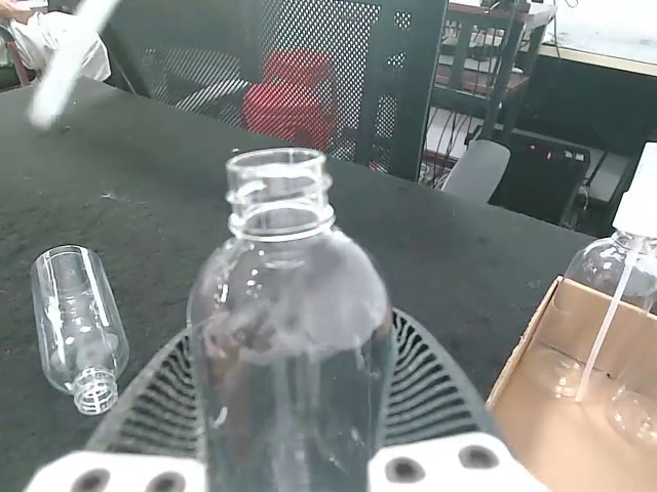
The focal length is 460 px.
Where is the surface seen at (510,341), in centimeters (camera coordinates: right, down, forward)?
(12.0, 6.5, 29.9)

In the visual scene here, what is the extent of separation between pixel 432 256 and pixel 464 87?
84.6cm

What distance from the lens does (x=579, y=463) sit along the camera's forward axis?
0.771 ft

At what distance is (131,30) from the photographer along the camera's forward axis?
0.589 m

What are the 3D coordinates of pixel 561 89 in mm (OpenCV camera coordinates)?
(657, -415, 1293)

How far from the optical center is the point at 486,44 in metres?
1.037

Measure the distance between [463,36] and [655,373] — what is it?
0.947 meters

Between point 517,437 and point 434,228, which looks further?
point 434,228

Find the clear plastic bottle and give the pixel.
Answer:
(293, 328)

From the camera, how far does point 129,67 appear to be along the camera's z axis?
0.621 m

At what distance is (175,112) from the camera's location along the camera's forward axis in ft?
1.812

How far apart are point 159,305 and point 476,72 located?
3.310 feet

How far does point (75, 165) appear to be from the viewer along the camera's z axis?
43.0cm

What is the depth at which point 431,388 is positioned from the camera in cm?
11.6

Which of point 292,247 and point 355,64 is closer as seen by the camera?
point 292,247

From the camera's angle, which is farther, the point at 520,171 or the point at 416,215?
the point at 520,171

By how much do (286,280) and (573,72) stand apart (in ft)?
4.611

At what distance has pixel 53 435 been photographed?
22.2 centimetres
